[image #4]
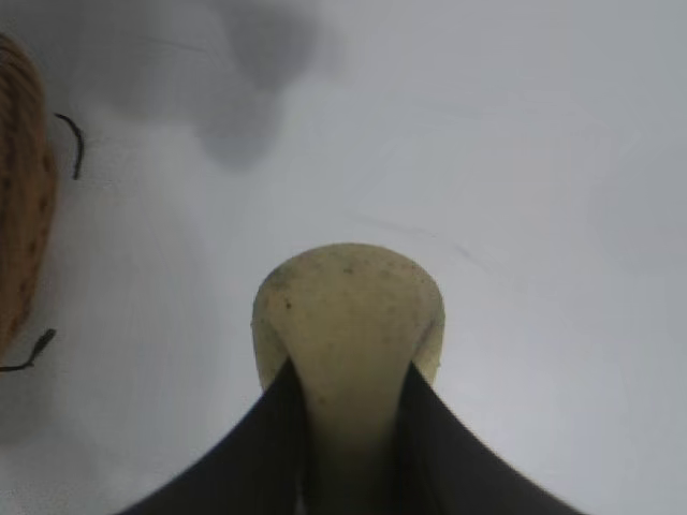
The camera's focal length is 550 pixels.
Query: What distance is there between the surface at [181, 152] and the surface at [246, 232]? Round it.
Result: ~6 centimeters
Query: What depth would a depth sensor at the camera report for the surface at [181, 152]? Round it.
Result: Maybe 32 centimeters.
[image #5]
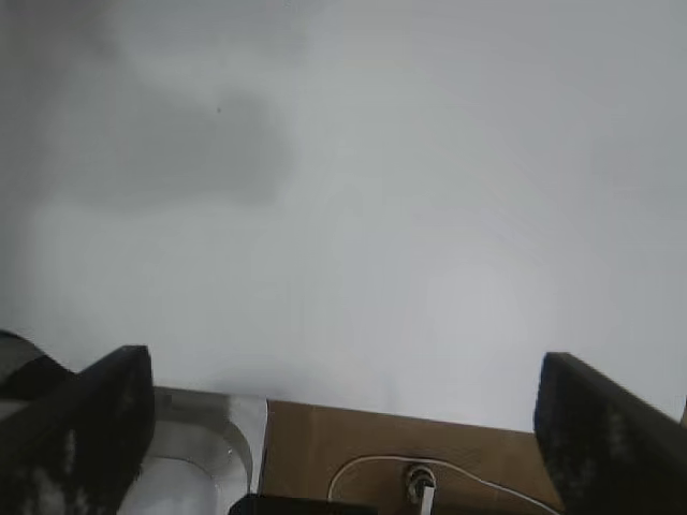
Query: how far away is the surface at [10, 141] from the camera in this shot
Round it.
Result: Somewhere near 33 centimeters.
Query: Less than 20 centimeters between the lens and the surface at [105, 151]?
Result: no
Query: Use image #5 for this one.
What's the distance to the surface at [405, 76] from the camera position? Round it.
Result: Depth: 34 centimeters.
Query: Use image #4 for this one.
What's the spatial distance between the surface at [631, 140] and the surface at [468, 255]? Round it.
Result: It's about 12 centimeters.
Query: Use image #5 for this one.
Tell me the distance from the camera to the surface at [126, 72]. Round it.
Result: Depth: 33 centimeters.
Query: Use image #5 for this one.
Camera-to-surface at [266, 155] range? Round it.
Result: 34 centimeters or so.
